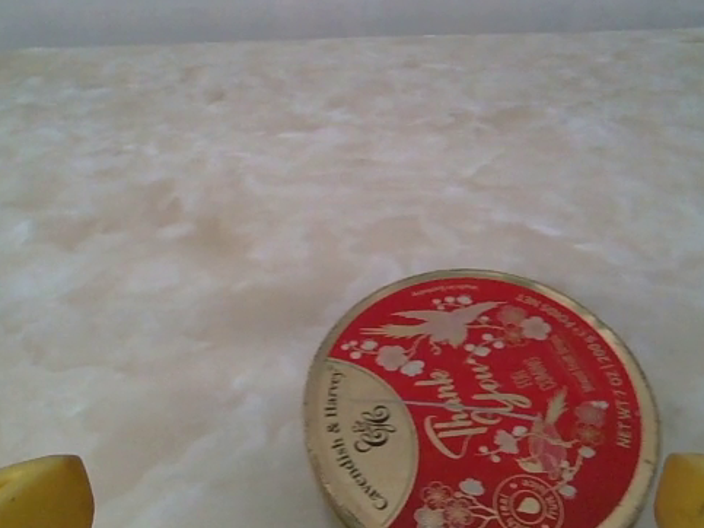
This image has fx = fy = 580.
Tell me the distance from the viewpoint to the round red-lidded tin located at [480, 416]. about 6.2 in
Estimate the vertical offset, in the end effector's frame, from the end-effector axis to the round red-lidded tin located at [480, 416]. down by 1.3 in
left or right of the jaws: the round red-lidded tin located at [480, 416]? right
